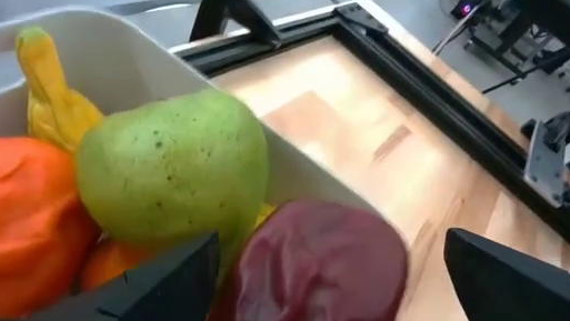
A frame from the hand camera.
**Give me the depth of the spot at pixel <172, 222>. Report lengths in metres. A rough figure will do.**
0.12 metres.

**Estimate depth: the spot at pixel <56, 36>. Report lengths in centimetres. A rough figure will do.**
17 centimetres.

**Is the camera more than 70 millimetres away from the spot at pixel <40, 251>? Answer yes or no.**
Yes.

